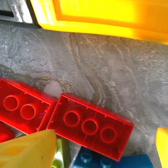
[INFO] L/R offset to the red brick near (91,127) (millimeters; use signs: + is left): 12
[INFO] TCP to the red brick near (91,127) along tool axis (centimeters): 2
